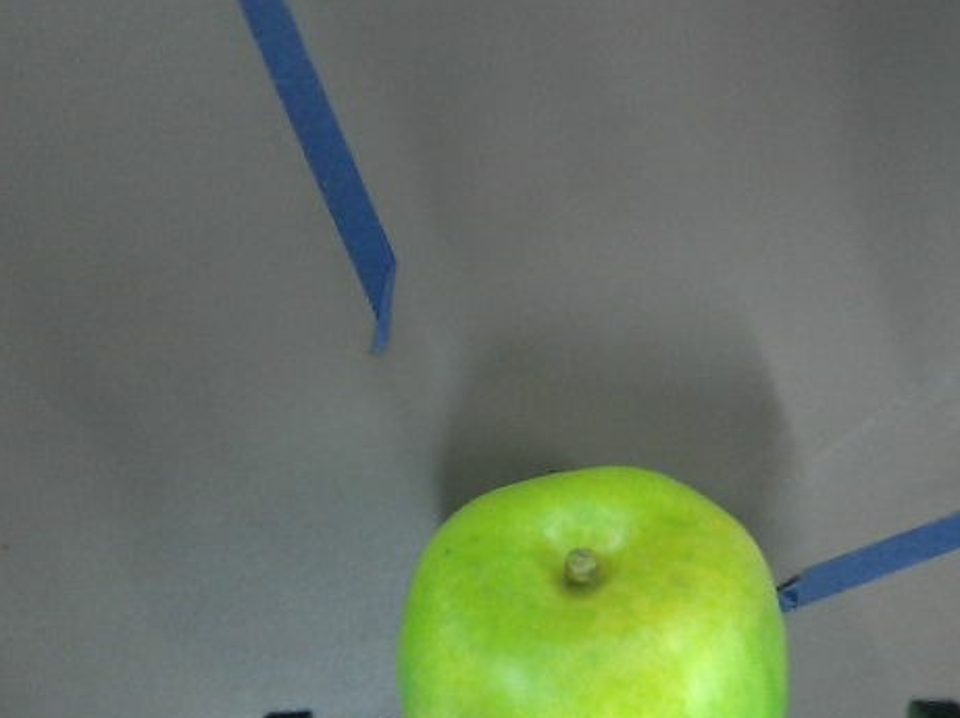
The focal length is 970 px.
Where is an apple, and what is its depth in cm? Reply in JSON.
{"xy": [596, 650], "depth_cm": 17.9}
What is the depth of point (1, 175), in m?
0.22
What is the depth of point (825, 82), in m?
0.22
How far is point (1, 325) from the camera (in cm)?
22.8
